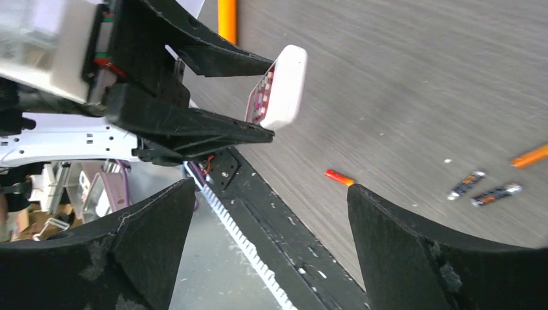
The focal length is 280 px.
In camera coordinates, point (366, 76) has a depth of 0.372 m.
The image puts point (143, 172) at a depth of 0.744 m.
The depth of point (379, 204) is 0.109 m.
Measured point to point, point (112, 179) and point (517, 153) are 0.870 m apart.
